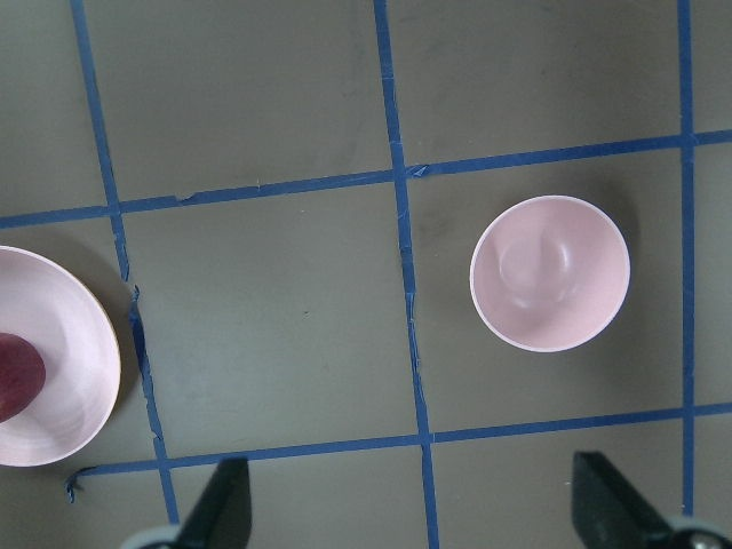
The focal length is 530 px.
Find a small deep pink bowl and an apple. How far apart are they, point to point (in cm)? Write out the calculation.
Small deep pink bowl: pixel (550, 265), depth ~ 44.7 cm
Apple: pixel (21, 363), depth ~ 43.3 cm
Offset in the image plane ~ 44.5 cm
Depth offset = 44.7 - 43.3 = 1.4 cm
Distance = sqrt(offset in the image plane**2 + depth offset**2) = sqrt(44.5**2 + 1.4**2) = 44.5 cm
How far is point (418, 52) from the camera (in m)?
0.42
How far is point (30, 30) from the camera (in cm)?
42.4
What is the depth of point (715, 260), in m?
0.45
